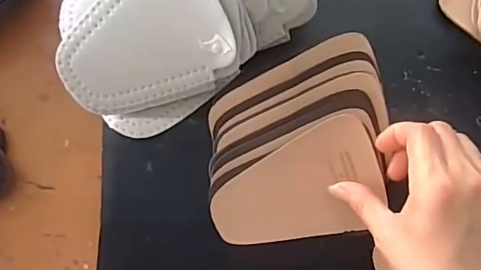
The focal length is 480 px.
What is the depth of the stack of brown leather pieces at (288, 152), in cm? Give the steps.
Opposite edges: (330, 38), (330, 235)
True size ≈ 14.6 cm
Apparent size = 235 - 38 = 197 px
Distance from the camera = focal length × true size / apparent size = 480 × 14.6 / 197 = 35.6 cm
